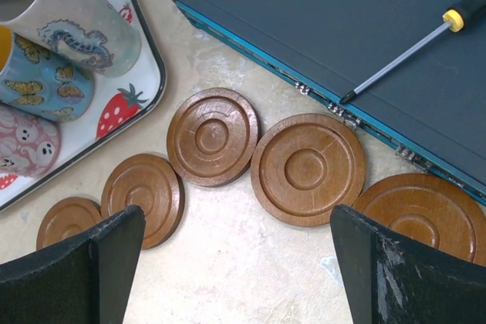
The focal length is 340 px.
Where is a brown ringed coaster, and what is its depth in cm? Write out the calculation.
Location: (308, 163)
Opposite edges: (261, 204), (352, 133)
Apparent span = √((352 - 261)² + (204 - 133)²) = 115 px
True span ≈ 10.7 cm
Distance = focal length · true span / apparent span = 340 · 10.7 / 115 = 31.6 cm
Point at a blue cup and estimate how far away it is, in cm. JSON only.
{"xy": [12, 70], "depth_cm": 34.5}
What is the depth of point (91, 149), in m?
0.416
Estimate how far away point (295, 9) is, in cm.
31.4
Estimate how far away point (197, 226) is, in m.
0.360
